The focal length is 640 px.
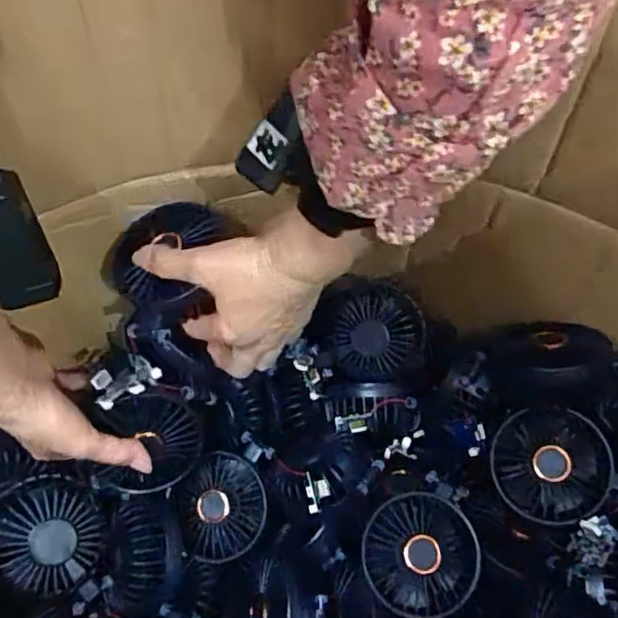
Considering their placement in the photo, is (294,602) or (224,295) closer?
(224,295)

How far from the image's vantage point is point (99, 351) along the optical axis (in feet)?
1.82

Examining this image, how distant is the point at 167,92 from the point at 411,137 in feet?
0.60

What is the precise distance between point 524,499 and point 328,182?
1.095 ft

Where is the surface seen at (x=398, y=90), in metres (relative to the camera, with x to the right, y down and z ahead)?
(0.040, -0.098, 0.287)

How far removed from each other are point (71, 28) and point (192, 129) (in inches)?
3.86

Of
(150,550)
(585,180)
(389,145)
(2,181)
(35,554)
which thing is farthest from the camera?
(150,550)

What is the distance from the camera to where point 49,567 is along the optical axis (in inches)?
17.94

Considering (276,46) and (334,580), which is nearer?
(276,46)

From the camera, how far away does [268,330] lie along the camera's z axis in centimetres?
44.6

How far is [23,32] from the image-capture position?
0.34 metres

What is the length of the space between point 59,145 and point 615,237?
367mm

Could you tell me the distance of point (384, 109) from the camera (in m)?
0.28

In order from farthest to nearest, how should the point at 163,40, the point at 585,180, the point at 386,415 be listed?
the point at 386,415, the point at 585,180, the point at 163,40

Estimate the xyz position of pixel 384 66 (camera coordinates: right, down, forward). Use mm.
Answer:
(33, -108, 284)

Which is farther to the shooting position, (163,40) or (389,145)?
(163,40)

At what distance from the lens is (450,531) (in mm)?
508

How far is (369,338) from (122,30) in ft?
1.00

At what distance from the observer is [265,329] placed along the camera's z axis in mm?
444

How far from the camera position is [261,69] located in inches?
15.46

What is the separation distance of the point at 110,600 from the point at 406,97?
434 mm

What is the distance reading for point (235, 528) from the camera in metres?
0.54

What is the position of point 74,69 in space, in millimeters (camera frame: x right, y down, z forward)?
(-134, -137, 365)
